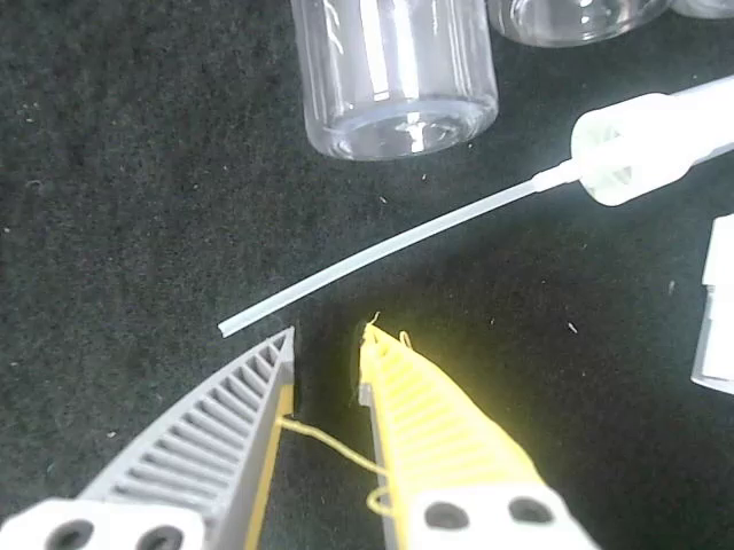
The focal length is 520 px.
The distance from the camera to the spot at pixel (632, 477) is 13 cm.
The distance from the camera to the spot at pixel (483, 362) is 13 cm.
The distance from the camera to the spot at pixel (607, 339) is 13 cm.
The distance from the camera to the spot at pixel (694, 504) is 13 cm.
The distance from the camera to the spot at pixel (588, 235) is 13 cm.
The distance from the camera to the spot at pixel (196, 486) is 8 cm.
